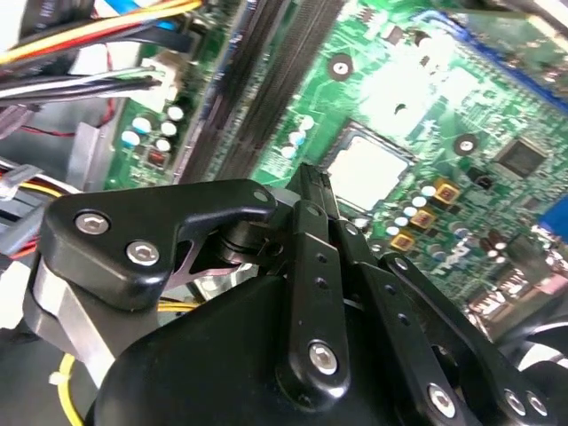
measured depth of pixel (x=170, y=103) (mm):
162
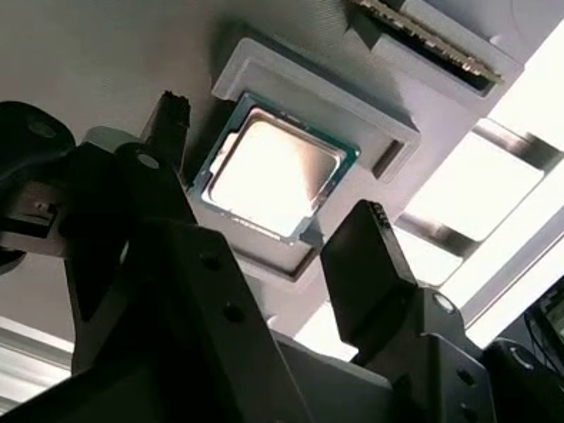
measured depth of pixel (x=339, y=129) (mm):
159
